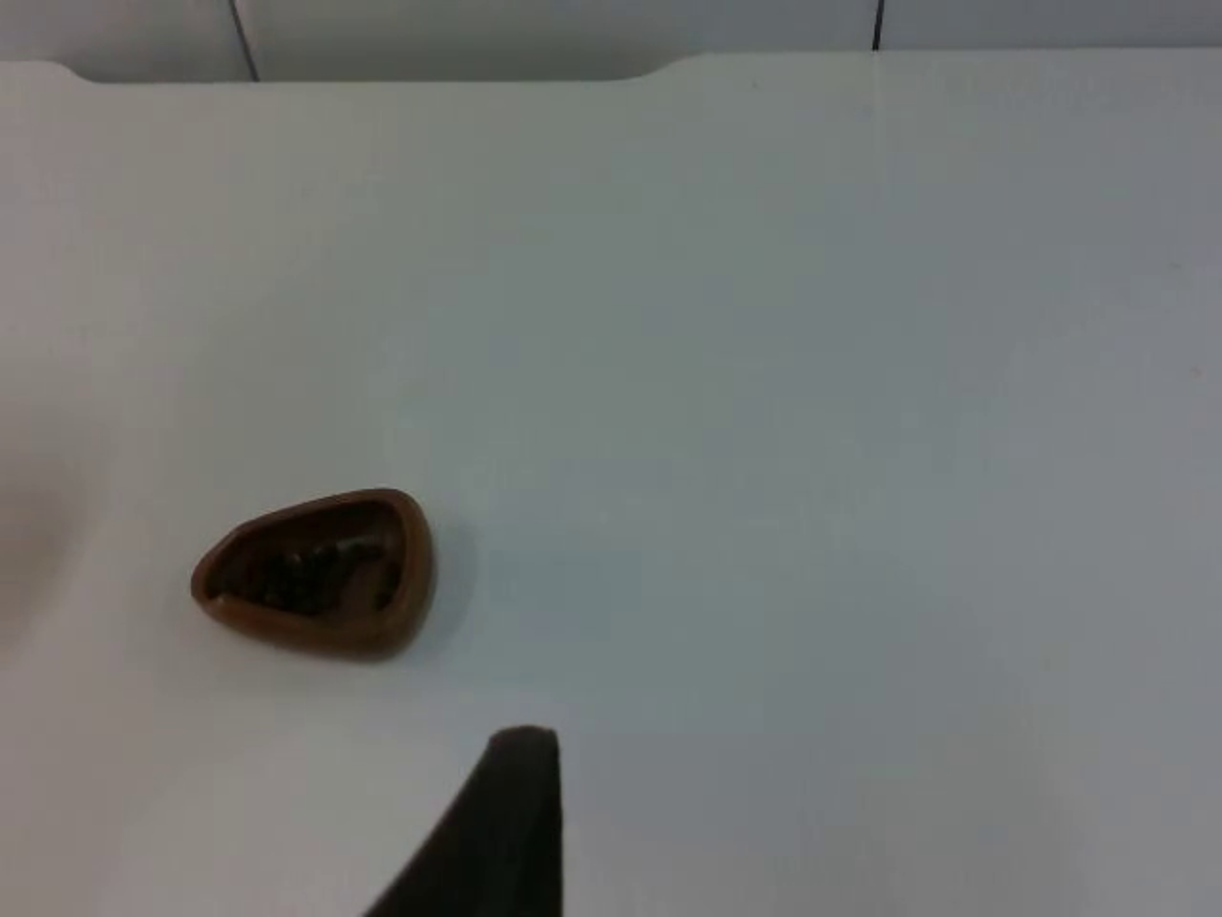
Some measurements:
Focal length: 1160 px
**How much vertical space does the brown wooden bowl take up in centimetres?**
It's 2.4 centimetres tall.

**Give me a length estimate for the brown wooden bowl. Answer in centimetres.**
Best guess, 9.5 centimetres.

